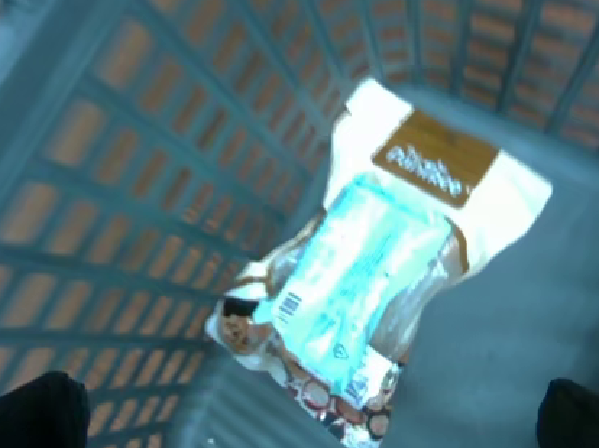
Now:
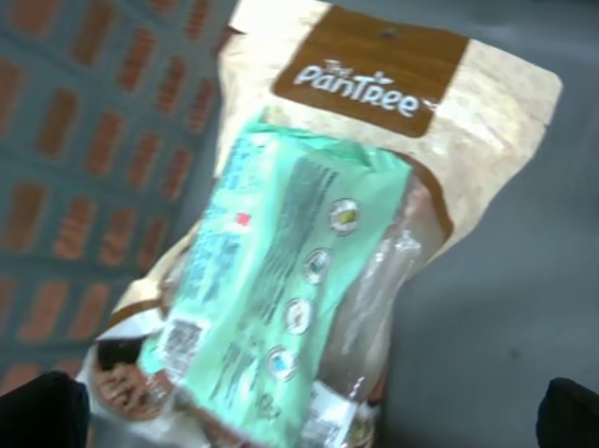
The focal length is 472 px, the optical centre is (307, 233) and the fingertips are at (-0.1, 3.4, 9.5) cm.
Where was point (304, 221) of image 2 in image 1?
[383, 247]
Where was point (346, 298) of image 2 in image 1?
[396, 298]
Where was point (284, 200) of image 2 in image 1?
[372, 231]
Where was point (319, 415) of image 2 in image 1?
[366, 366]
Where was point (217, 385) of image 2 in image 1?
[309, 335]
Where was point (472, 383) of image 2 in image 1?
[461, 367]
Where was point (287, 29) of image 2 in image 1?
[384, 120]
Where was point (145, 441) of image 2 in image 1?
[241, 368]
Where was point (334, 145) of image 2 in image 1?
[407, 203]
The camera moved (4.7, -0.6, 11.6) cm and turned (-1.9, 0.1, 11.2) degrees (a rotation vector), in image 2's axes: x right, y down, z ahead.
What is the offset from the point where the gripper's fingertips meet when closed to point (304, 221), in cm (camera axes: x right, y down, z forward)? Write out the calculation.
Match in image 1: (383, 247)
Lens distortion: small
Corrected for the turn = (383, 247) rotated by (1.9, -0.1, -11.2) degrees = (382, 216)
Shift in x = 382 − 304 = 78 px
Pixels from centre = 382 − 307 = 75 px
Depth = (focal length × move right − pixels from centre × move ahead) / shift = (472 × 4.7 − 75 × 11.6) / 78 = (2218.4 − 870) / 78 = 1348.4 / 78 = 17.3 cm
Right of the camera = (x − centre x) × depth / focal length = (304 − 307) × 17.3 / 472 = -0.1 cm
Down from the camera = (y − centre y) × depth / focal length = (221 − 233) × 17.3 / 472 = -0.4 cm
Offset = (right, down, depth) − fingertips = (-0.1, -0.4, 17.3) − (-0.1, 3.4, 9.5) = (0.0, -3.8, 7.8) cm
Between the fingers? no
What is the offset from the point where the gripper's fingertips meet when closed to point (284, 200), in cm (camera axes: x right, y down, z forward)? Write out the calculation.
Match in image 1: (372, 231)
Lens distortion: small
Corrected for the turn = (372, 231) rotated by (1.9, -0.1, -11.2) degrees = (368, 203)
Shift in x = 368 − 284 = 84 px
Pixels from centre = 368 − 307 = 61 px
Depth = (focal length × move right − pixels from centre × move ahead) / shift = (472 × 4.7 − 61 × 11.6) / 84 = (2218.4 − 707.6) / 84 = 1510.8 / 84 = 18.0 cm
Right of the camera = (x − centre x) × depth / focal length = (284 − 307) × 18.0 / 472 = -0.9 cm
Down from the camera = (y − centre y) × depth / focal length = (200 − 233) × 18.0 / 472 = -1.3 cm
Offset = (right, down, depth) − fingertips = (-0.9, -1.3, 18.0) − (-0.1, 3.4, 9.5) = (-0.8, -4.7, 8.5) cm
Between the fingers? no
